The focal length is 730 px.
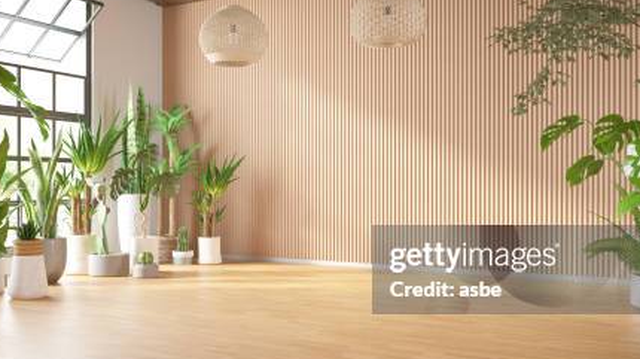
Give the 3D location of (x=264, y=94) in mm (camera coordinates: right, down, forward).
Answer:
(-743, -1127, 9744)

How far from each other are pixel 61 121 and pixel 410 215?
172 inches

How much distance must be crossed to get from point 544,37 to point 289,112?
170 inches

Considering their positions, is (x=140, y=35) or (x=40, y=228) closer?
(x=40, y=228)

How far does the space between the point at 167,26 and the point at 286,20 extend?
6.39ft

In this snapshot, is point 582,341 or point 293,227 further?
point 293,227

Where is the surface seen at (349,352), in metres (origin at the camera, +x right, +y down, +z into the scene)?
(0.17, 1.00, 4.24)

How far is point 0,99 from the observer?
8.09 m

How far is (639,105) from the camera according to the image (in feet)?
25.1

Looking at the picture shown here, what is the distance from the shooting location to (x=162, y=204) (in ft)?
33.2

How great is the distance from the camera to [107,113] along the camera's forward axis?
9441 mm

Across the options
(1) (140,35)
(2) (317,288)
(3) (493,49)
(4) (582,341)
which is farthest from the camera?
(1) (140,35)

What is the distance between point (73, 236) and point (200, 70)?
123 inches

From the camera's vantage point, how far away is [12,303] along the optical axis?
19.8 ft

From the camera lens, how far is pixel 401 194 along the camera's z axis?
8866mm

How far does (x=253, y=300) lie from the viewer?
20.5ft

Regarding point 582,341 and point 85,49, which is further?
point 85,49

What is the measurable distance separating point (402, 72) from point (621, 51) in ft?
11.2

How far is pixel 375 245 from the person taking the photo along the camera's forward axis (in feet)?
29.6

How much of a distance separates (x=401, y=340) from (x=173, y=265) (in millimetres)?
5171

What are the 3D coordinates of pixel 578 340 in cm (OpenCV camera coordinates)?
(162, 101, 468)

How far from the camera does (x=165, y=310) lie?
568 cm

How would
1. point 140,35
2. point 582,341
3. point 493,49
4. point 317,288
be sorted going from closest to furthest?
point 582,341
point 317,288
point 493,49
point 140,35
